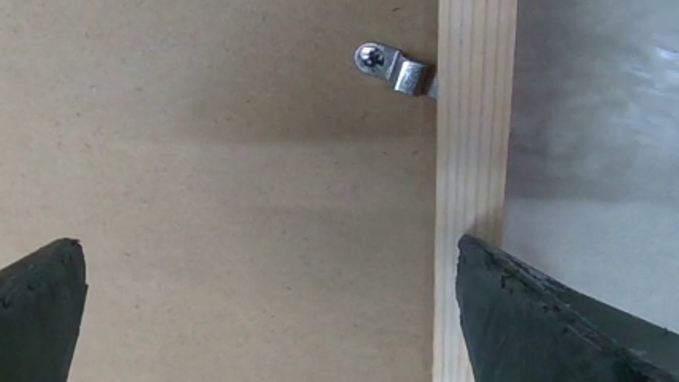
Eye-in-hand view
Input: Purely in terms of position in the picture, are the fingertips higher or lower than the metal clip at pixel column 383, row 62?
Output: lower
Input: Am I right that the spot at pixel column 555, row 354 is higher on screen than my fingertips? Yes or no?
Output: no
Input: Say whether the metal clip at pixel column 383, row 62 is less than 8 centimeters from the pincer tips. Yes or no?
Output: yes
